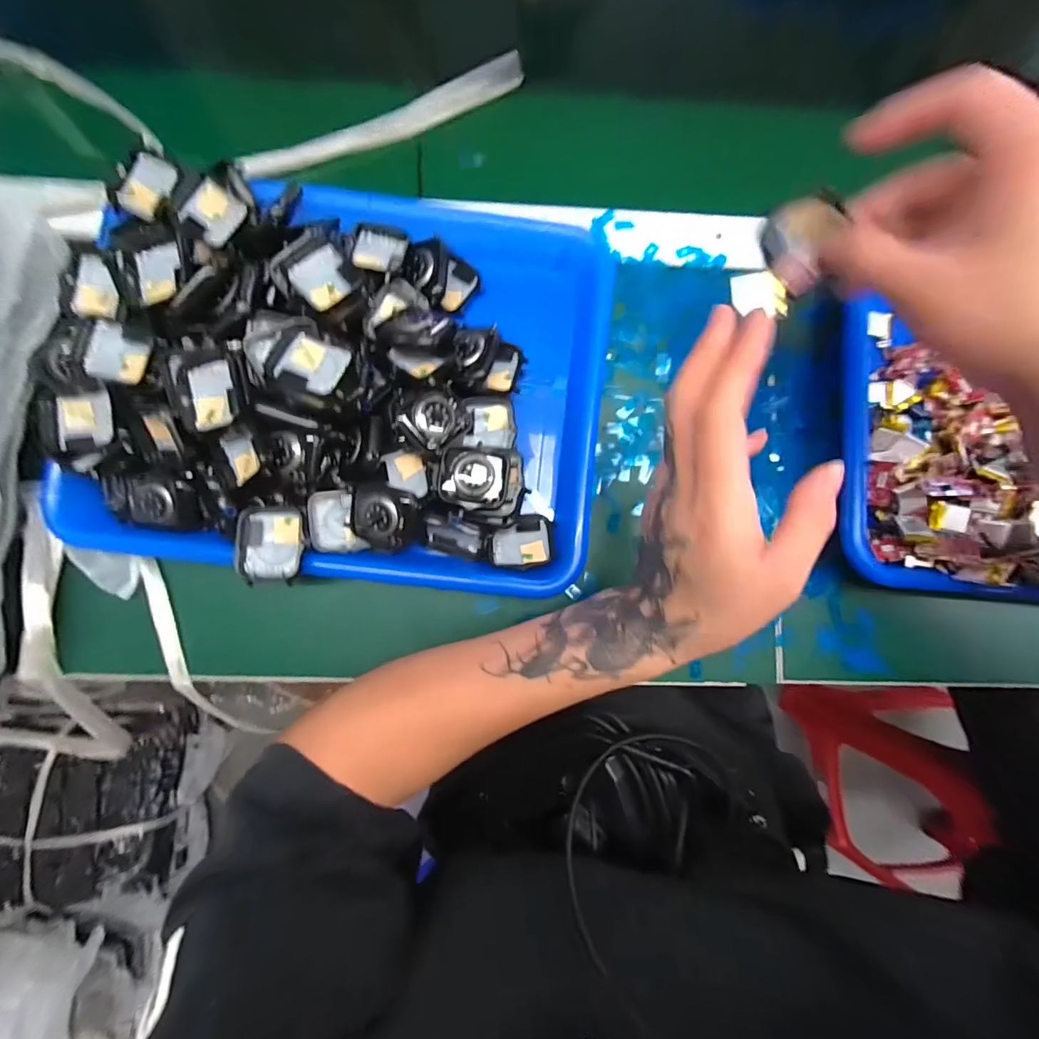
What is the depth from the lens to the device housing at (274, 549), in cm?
27.1
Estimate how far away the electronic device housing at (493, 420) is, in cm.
29.7
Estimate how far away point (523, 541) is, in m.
0.296
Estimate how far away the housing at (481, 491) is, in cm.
28.2
